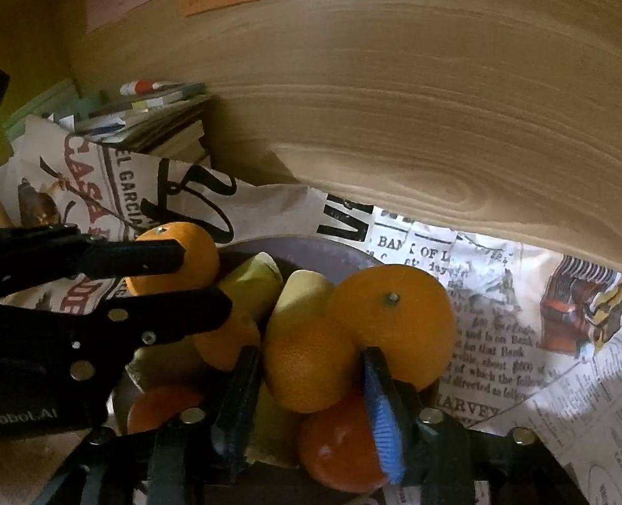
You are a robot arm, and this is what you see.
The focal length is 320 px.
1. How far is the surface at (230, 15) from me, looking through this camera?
Maybe 20.1 centimetres.
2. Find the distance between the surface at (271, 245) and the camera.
Maybe 23.2 centimetres.
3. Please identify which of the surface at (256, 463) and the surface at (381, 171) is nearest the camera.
the surface at (256, 463)
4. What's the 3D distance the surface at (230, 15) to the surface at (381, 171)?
Around 18.4 centimetres.
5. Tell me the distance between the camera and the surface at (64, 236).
Approximately 12.7 centimetres.
